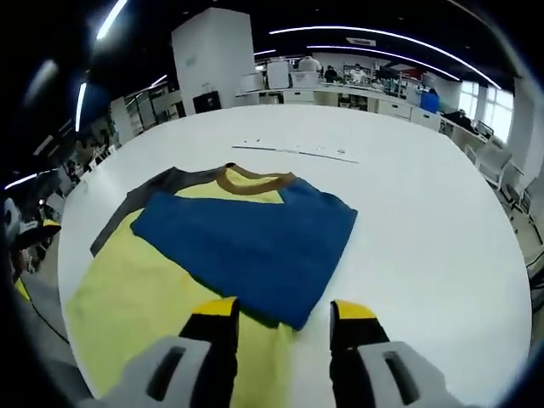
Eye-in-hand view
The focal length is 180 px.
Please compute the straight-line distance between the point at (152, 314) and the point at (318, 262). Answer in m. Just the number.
0.177
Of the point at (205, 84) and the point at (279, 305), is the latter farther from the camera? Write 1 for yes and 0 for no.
0
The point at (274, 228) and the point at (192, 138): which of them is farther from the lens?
point at (192, 138)
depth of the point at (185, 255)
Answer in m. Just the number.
0.178
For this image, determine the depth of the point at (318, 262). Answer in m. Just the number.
0.160
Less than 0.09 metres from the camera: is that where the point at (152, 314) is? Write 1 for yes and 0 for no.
0
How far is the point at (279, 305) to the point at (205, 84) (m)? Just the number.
2.954
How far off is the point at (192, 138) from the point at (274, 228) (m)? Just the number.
0.539
